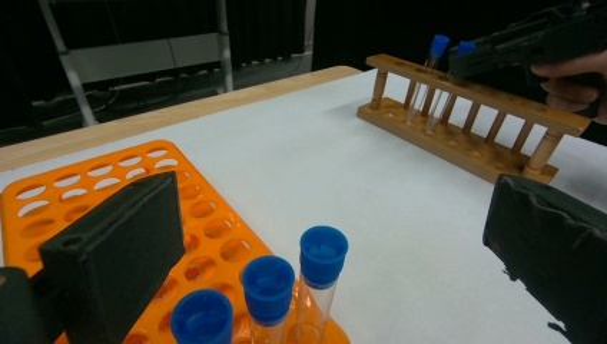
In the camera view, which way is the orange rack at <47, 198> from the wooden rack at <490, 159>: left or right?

left

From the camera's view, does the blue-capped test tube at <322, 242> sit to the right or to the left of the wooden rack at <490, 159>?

left

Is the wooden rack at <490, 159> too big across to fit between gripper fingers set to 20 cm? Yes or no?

no

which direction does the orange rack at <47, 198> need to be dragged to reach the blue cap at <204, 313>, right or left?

right

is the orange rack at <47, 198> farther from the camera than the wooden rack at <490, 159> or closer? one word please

closer

